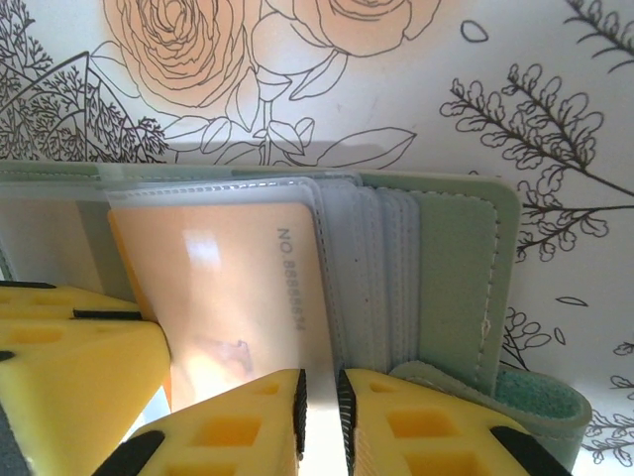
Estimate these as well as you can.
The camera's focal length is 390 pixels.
quick check: the pale orange card at x=228, y=288 left or right of the tool tip
=> Left.
vertical distance from gripper axis to the pale orange card at x=228, y=288 (end-effector frame), in mm?
=> Up: 24 mm.
how much further does the gripper need to advance to be level with the pale orange card at x=228, y=288
(in mm)
=> About 6 mm.
